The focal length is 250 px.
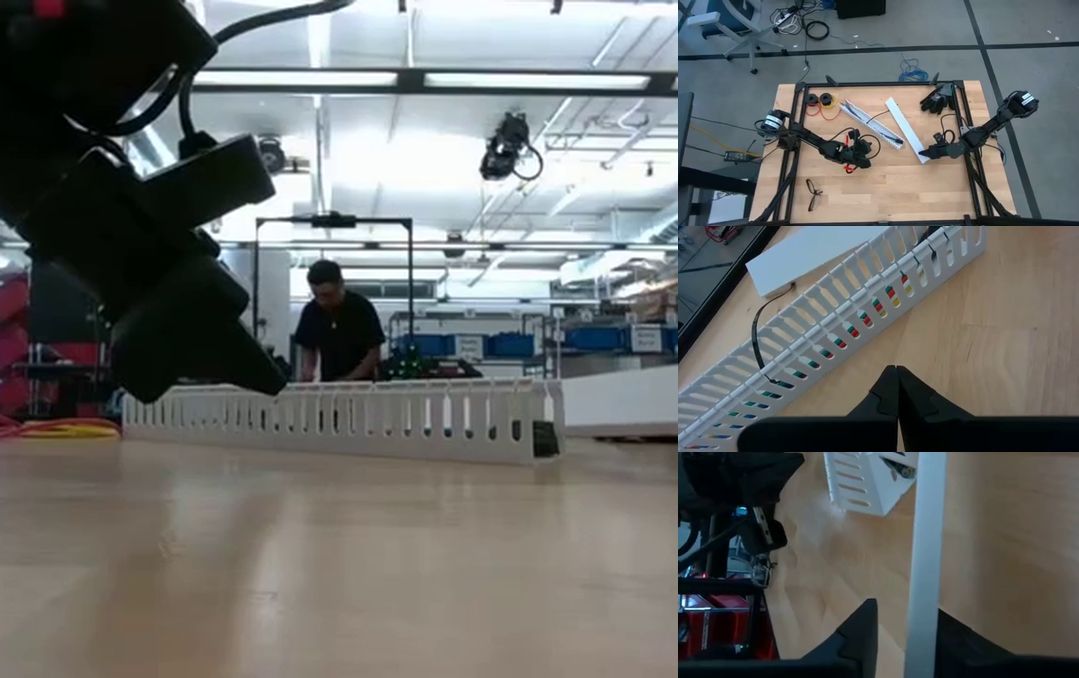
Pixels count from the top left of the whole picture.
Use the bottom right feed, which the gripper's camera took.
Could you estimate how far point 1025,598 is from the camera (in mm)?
100

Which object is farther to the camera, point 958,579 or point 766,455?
point 766,455

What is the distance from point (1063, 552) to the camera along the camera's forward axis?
0.302 ft

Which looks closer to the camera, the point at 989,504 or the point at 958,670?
the point at 958,670

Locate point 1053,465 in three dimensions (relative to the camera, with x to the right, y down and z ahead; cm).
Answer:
(6.7, -3.8, 9.7)

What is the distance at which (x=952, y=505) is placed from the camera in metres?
0.136

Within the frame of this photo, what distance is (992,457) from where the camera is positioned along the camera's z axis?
0.384 ft

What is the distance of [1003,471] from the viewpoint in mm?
112

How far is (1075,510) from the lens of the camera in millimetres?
90

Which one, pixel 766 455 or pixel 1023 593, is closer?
pixel 1023 593

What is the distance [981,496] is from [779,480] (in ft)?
0.840

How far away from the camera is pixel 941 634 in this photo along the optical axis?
74 millimetres

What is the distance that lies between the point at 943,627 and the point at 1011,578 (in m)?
0.049

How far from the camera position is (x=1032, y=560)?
9.9cm

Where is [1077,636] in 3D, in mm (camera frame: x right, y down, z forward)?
(69, 25, 87)

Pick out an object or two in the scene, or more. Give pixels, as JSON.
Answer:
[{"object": "flat white plastic cover", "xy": [924, 544]}]
